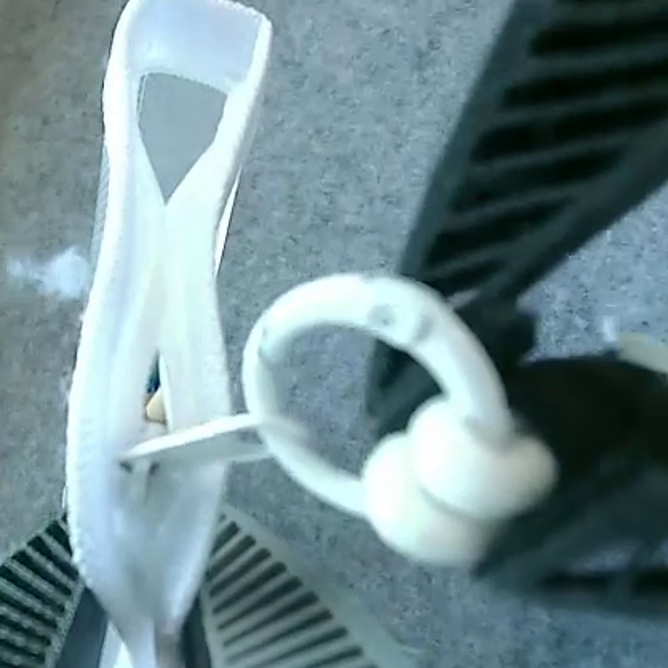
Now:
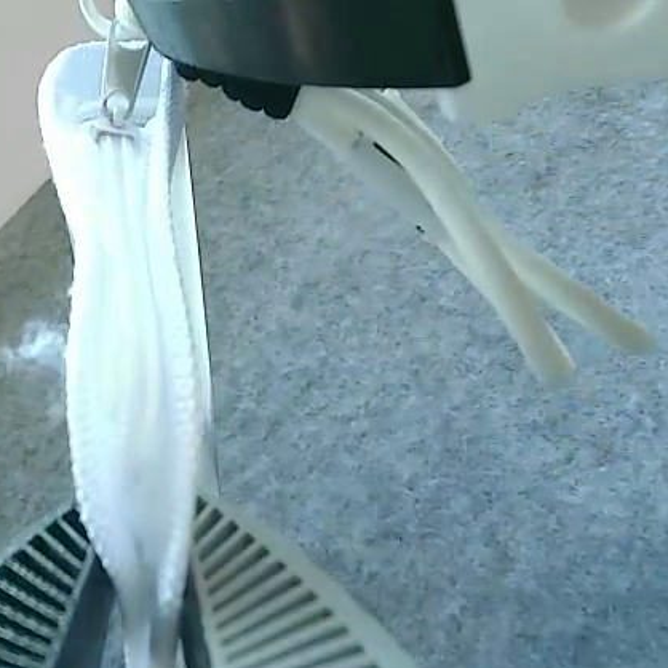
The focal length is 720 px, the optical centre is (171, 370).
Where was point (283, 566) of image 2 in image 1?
on the gripper
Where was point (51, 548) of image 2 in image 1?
on the gripper
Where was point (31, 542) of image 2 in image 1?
on the gripper
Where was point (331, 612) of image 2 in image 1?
on the gripper
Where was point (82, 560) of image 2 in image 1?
on the gripper
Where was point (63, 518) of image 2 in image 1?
on the gripper
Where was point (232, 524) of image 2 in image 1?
on the gripper
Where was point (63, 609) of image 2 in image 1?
on the gripper
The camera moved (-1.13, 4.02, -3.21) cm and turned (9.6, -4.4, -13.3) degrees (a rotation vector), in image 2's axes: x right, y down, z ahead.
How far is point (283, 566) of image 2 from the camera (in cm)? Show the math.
In image 1: it moves with the camera, so can't triangulate
Estimated depth ≈ 9.9 cm
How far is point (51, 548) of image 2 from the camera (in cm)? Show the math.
In image 1: it moves with the camera, so can't triangulate
Estimated depth ≈ 10.8 cm
